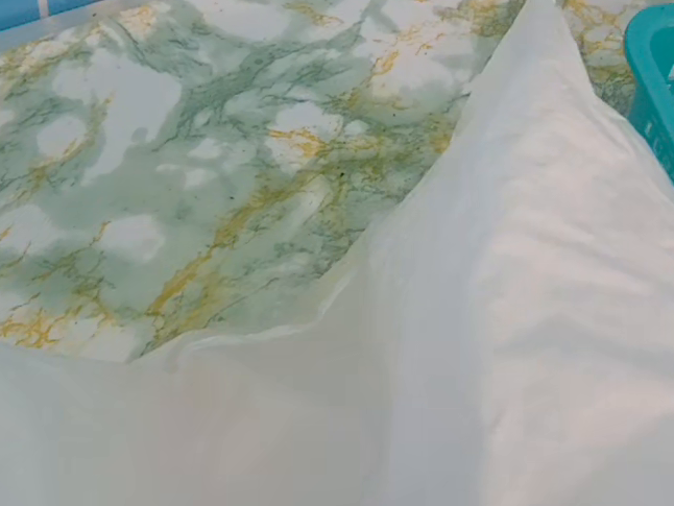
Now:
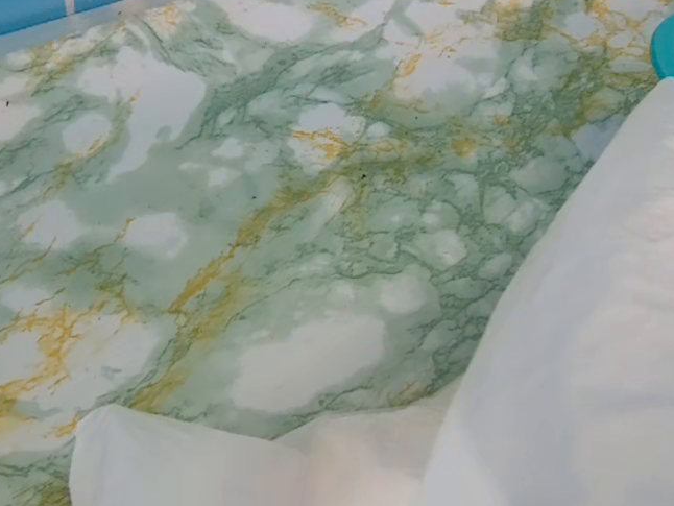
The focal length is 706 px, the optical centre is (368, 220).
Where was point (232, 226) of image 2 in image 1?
[209, 227]
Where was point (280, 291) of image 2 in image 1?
[258, 291]
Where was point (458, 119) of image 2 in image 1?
[436, 116]
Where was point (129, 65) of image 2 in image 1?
[104, 67]
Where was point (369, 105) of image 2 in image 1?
[347, 103]
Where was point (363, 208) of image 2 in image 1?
[341, 206]
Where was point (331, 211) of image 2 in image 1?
[309, 210]
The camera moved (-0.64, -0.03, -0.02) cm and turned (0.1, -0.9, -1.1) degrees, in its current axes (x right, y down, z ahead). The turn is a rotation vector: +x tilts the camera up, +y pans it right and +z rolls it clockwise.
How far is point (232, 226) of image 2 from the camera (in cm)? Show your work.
Match in image 1: (209, 227)
Lens distortion: small
Corrected for the turn = (209, 227) rotated by (-0.1, 0.9, 1.1) degrees = (220, 225)
Disparity in x = 220 - 232 = -12 px
Pixels from centre = 220 - 368 = -148 px
Depth = (focal length * move right - pixels from centre * move ahead) / disparity = (706 * (-0.64) - (-148) * (-0.02)) / (-12) = (-451.84 - 2.96) / (-12) = -454.8 / (-12) = 37.9 cm
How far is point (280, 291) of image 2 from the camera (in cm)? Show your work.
Match in image 1: (258, 291)
Lens distortion: small
Corrected for the turn = (258, 291) rotated by (-0.1, 0.9, 1.1) degrees = (268, 290)
Disparity in x = 268 - 280 = -12 px
Pixels from centre = 268 - 368 = -100 px
Depth = (focal length * move right - pixels from centre * move ahead) / disparity = (706 * (-0.64) - (-100) * (-0.02)) / (-12) = (-451.84 - 2) / (-12) = -453.84 / (-12) = 37.8 cm
